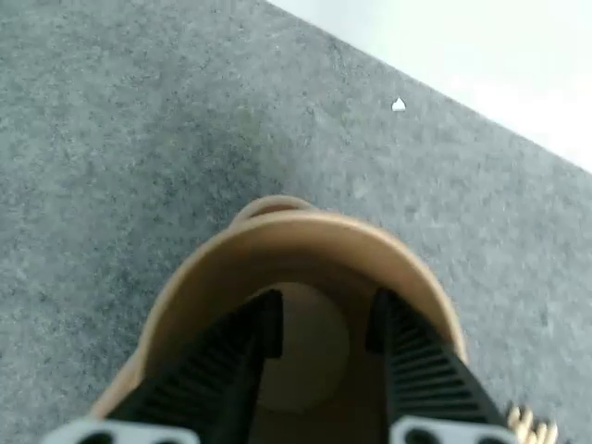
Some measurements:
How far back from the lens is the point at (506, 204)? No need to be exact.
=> Approx. 0.29 meters.
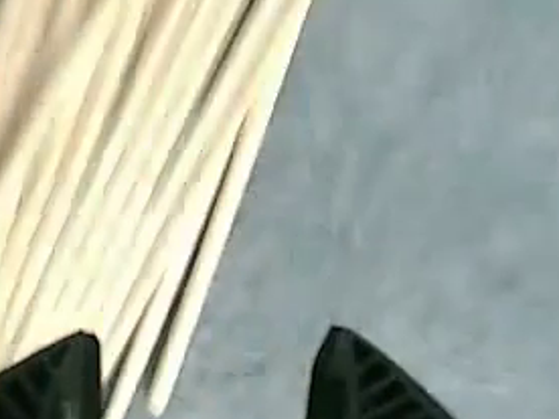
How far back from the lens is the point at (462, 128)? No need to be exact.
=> Approx. 0.26 meters.
